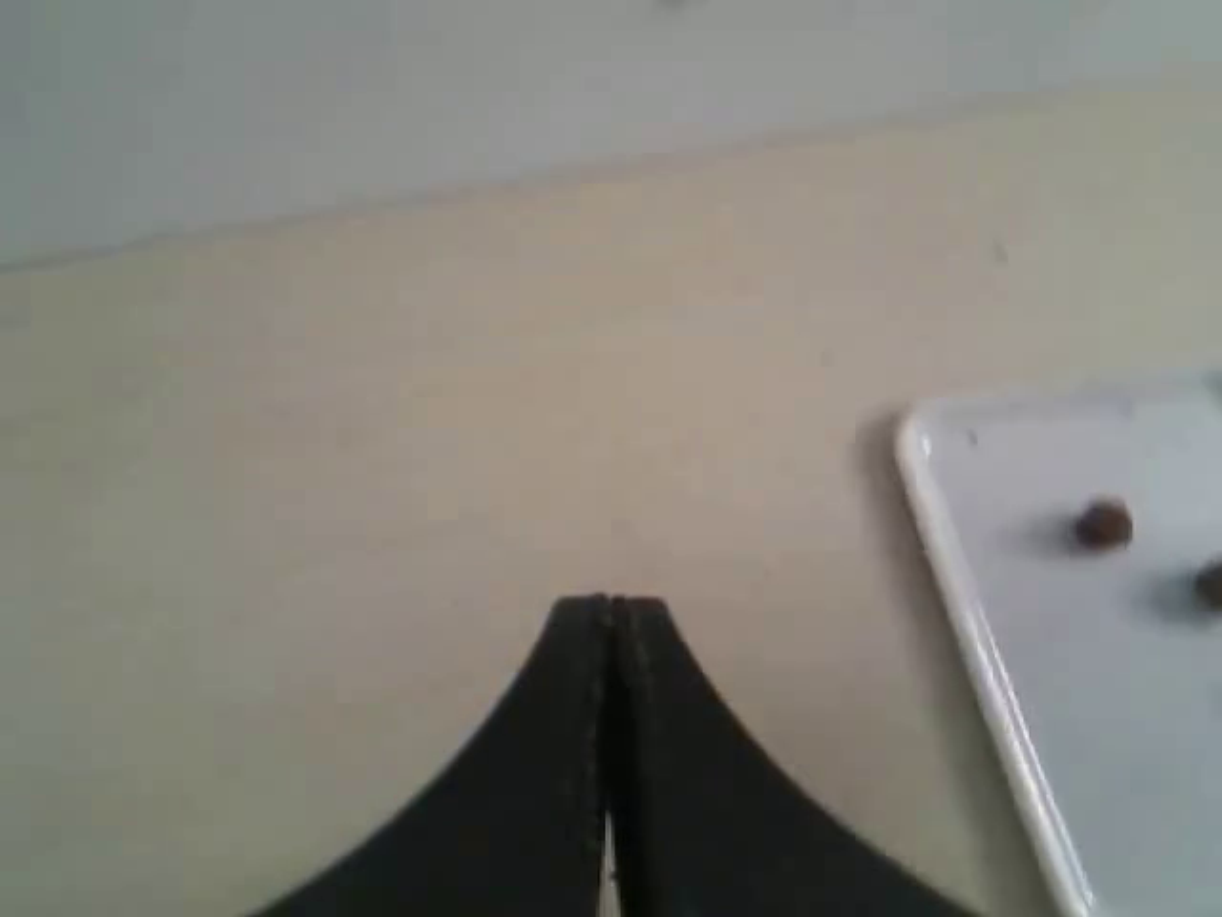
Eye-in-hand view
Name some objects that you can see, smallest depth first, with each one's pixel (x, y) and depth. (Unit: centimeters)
white tray: [1098, 681], 40.8 cm
small dark brown object: [1209, 581], 42.6 cm
small dark brown object: [1106, 524], 42.7 cm

